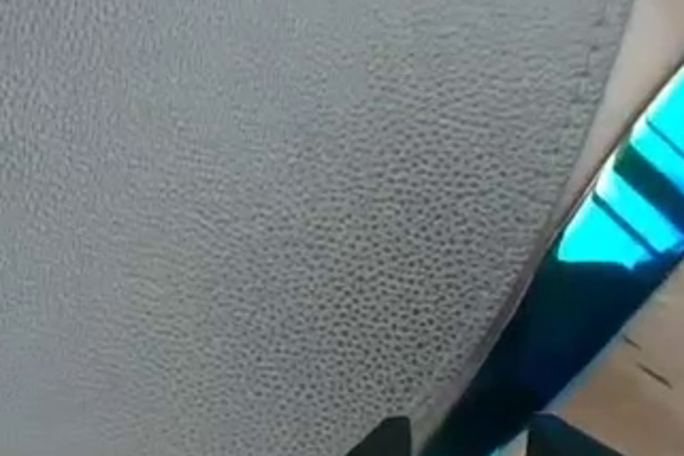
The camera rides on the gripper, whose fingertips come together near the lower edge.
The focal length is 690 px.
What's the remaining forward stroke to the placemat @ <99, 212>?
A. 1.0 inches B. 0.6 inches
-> A
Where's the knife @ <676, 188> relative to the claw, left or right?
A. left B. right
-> B
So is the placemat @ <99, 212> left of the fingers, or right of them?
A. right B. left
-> B
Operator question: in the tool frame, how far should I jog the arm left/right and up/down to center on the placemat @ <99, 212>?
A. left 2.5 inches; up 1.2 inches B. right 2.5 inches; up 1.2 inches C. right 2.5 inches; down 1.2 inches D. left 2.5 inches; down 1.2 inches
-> A
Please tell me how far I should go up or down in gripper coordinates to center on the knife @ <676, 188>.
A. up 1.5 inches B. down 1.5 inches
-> A
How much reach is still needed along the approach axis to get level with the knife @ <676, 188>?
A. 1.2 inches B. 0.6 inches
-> B
